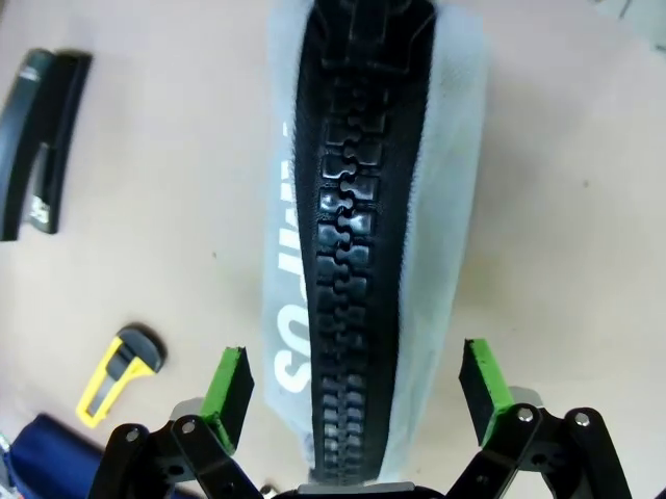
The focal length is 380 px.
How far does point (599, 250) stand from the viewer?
167 millimetres

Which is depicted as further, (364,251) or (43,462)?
(43,462)

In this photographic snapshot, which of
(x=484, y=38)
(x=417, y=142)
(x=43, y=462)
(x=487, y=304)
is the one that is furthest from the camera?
(x=43, y=462)

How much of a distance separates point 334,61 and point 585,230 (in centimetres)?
15.9

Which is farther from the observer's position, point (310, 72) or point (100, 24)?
point (100, 24)

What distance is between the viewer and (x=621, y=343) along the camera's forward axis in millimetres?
181

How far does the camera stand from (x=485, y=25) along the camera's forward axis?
144mm

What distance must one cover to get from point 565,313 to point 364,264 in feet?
0.509

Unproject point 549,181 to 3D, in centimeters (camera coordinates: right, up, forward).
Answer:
(10.6, 3.7, 16.2)

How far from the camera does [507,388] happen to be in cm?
10.2

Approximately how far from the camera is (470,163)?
0.542 feet

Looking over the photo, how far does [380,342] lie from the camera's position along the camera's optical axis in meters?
0.095

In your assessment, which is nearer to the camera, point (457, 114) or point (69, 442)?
point (457, 114)

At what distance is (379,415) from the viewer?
109 mm

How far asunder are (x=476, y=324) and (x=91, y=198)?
0.235m

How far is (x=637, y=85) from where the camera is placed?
0.450 feet

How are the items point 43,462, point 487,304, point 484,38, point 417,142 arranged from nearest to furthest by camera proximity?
point 417,142 < point 484,38 < point 487,304 < point 43,462

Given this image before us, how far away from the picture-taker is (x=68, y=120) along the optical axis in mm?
177

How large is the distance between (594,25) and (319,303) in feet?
0.631

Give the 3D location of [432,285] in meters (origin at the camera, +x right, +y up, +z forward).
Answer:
(0.049, -0.014, 0.184)

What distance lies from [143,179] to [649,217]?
0.932ft

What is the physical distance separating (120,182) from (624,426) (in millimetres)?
379

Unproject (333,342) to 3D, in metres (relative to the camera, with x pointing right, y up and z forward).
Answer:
(0.000, -0.022, 0.097)
